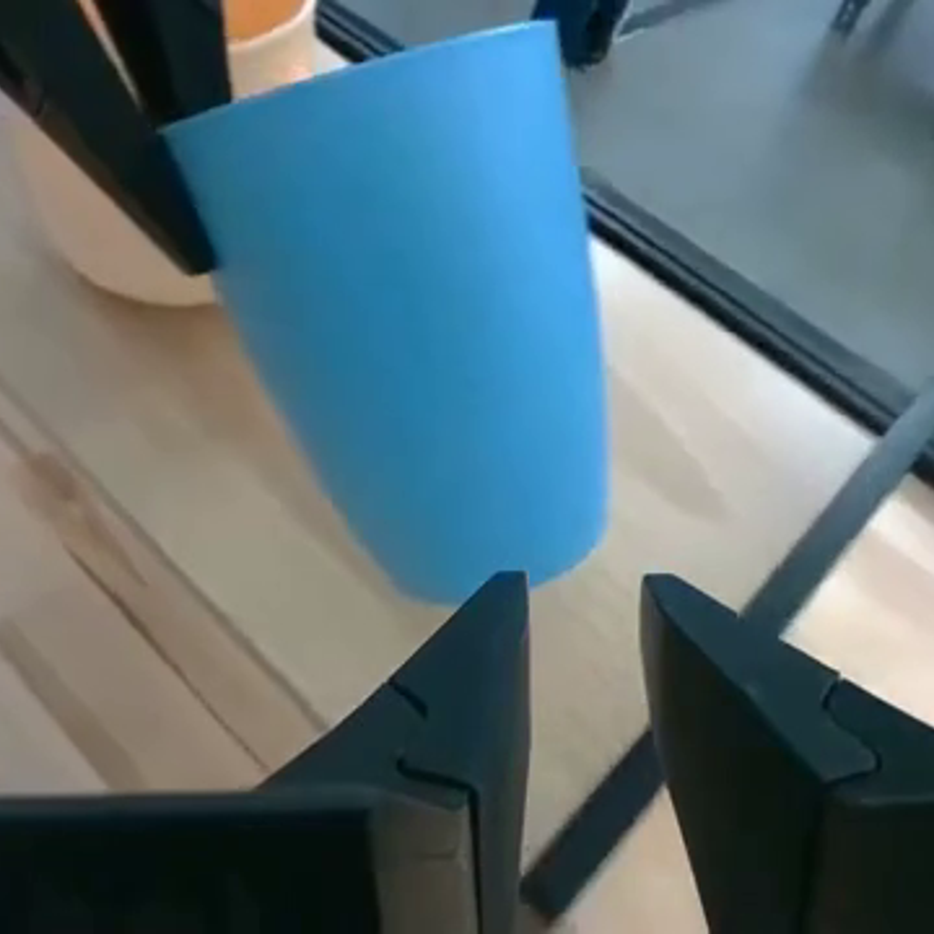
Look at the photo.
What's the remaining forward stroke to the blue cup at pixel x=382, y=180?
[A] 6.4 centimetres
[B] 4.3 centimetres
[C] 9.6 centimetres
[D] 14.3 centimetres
B
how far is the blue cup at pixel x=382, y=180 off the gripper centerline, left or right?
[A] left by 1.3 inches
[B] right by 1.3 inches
A
